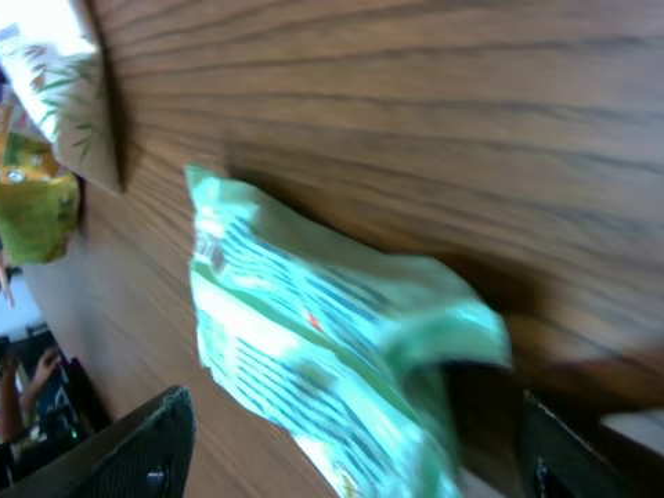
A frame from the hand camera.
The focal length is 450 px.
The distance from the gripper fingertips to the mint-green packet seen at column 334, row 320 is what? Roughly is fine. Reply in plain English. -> Distance from the fingertips to the mint-green packet seen at column 334, row 320: 2 cm.
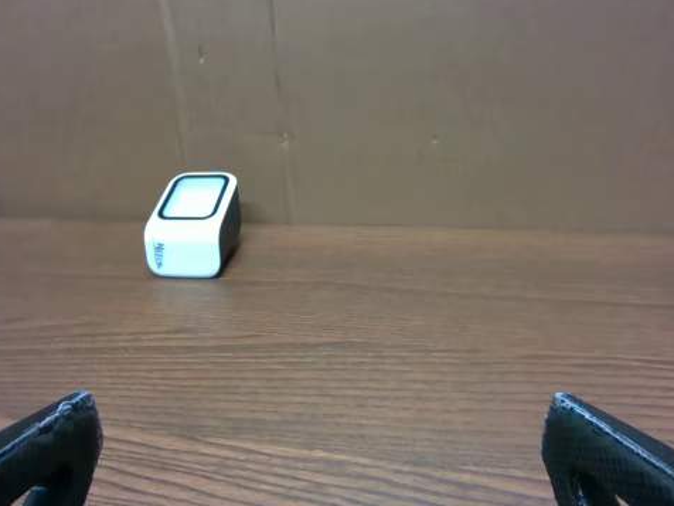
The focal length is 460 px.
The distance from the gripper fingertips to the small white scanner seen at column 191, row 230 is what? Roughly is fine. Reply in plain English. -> Distance from the fingertips to the small white scanner seen at column 191, row 230: 44 cm.
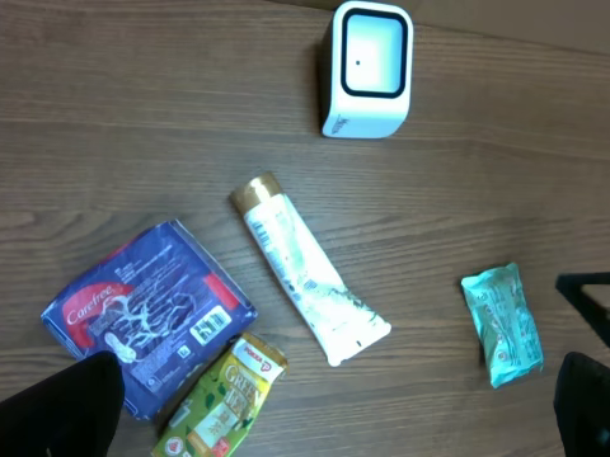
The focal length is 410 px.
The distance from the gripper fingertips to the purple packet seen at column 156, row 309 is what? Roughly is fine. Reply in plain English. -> Distance from the fingertips to the purple packet seen at column 156, row 309: 29 cm.
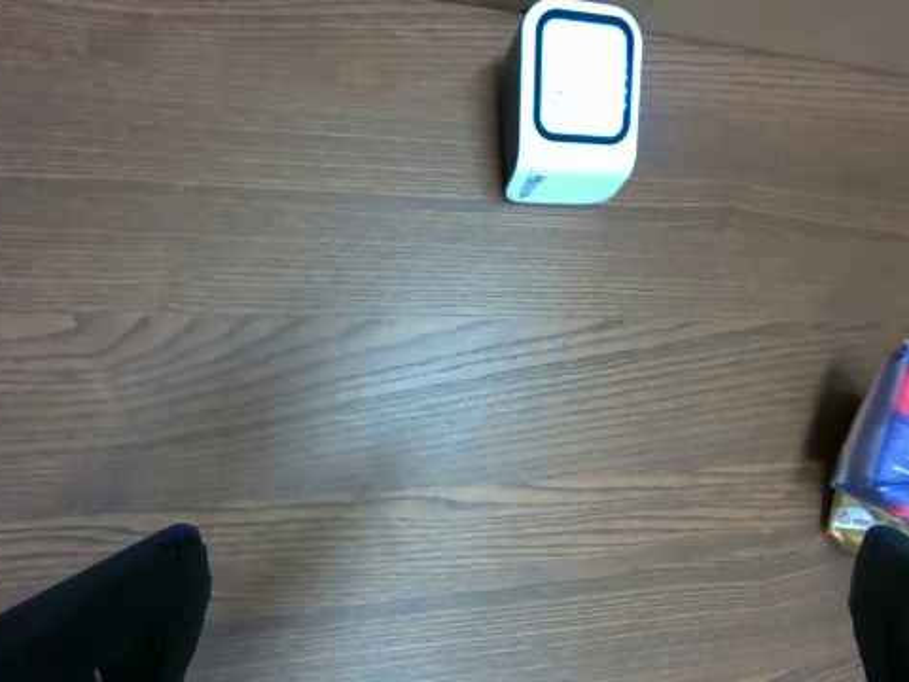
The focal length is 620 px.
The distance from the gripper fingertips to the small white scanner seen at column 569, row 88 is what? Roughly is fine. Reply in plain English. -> Distance from the fingertips to the small white scanner seen at column 569, row 88: 39 cm.
